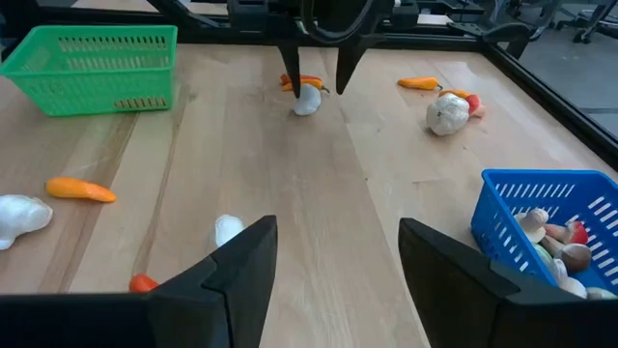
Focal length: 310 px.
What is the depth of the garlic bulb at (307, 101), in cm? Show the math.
Real span ~ 3.5 cm
Opposite edges: (303, 115), (313, 86)
Apparent span = sqrt((313 - 303)**2 + (115 - 86)**2) = 31 px
Distance from the camera = focal length * real span / apparent span = 310 * 3.5 / 31 = 35.0 cm
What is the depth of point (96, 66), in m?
0.392
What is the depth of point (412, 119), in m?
0.395
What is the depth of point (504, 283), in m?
0.064
